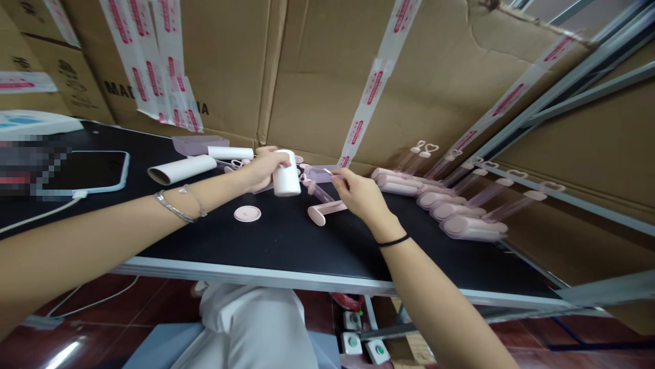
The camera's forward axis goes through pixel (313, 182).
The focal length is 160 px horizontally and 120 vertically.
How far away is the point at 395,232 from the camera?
219 millimetres

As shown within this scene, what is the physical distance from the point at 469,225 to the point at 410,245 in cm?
21.3

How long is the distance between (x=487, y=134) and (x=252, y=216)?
0.657 m

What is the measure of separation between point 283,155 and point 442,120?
0.457 metres

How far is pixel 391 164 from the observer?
0.514 m

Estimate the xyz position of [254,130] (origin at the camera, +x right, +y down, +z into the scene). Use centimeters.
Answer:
(-16.2, -19.1, 44.6)

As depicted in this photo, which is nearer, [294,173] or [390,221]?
[390,221]

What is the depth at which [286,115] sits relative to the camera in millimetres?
426

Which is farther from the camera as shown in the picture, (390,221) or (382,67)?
(382,67)

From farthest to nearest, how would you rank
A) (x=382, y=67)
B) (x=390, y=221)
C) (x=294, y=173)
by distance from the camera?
(x=382, y=67) > (x=294, y=173) > (x=390, y=221)

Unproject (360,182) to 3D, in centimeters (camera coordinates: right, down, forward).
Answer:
(7.0, -0.2, 24.2)

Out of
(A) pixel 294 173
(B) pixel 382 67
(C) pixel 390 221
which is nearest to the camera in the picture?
(C) pixel 390 221

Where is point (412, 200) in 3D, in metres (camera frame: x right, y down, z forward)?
(0.287, 0.065, 0.469)

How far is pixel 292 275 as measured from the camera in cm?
19.2

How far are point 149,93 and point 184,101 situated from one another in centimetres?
7.5

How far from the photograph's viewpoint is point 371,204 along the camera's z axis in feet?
0.766

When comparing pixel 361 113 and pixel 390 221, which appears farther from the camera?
pixel 361 113

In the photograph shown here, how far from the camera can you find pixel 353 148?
0.479 metres

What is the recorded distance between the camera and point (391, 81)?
37.2cm

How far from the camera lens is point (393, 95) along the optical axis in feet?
1.275

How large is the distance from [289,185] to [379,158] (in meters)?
0.358

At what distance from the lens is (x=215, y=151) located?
1.211ft

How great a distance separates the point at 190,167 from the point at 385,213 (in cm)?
34.8
